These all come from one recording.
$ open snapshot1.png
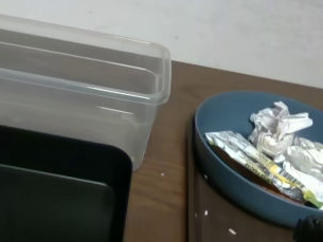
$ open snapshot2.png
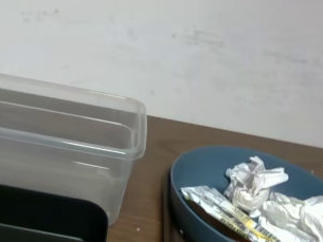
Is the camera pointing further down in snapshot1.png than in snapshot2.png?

Yes.

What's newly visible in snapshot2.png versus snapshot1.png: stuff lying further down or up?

Up.

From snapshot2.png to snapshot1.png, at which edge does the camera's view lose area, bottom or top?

Top.

